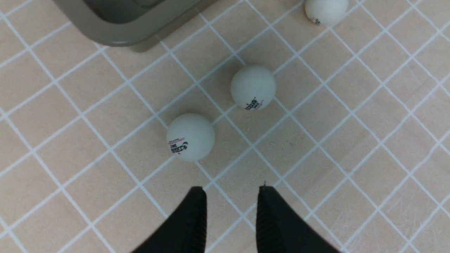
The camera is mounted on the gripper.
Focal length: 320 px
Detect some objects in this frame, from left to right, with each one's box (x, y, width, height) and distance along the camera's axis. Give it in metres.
white ping pong ball: [166, 113, 49, 48]; 0.243 m
white ping pong ball: [230, 65, 47, 45]; 0.260 m

